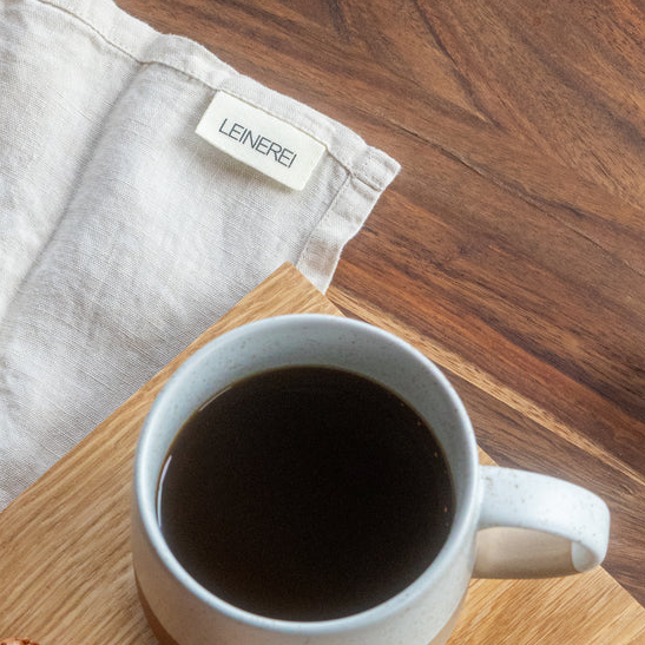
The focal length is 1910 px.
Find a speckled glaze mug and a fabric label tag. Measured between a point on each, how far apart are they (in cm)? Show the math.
Speckled glaze mug: pixel (415, 605), depth ≈ 44.3 cm
Fabric label tag: pixel (261, 140), depth ≈ 58.5 cm
Difference across the image ≈ 14.5 cm
Depth difference = 58.5 − 44.3 = 14.2 cm
Total distance = √(difference across the image² + depth difference²) = √(14.5² + 14.2²) = 20.3 cm
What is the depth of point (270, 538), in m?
0.47
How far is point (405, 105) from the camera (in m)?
0.60
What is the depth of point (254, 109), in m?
0.58
